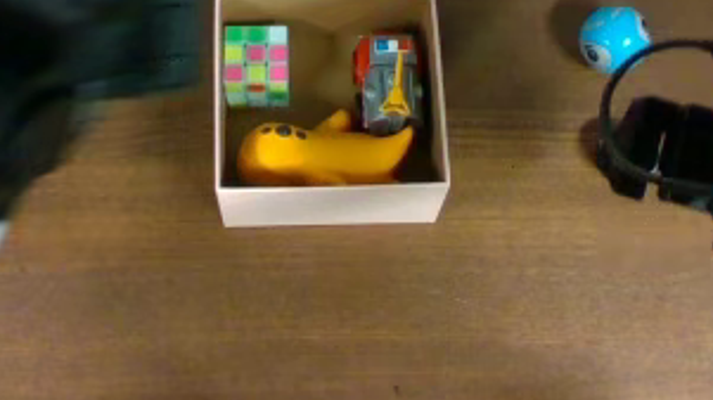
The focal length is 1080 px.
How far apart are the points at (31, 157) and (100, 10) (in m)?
0.080
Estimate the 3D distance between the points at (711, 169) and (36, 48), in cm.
44.1
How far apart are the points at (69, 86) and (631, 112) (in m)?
0.420
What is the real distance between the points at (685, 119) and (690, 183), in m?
0.040
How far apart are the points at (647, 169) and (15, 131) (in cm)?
45.1
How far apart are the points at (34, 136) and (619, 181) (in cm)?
42.4
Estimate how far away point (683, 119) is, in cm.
68.1
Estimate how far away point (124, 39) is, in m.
0.569
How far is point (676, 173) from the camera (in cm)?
67.4
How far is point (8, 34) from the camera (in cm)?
44.2
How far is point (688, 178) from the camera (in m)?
0.675
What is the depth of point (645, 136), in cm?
69.3
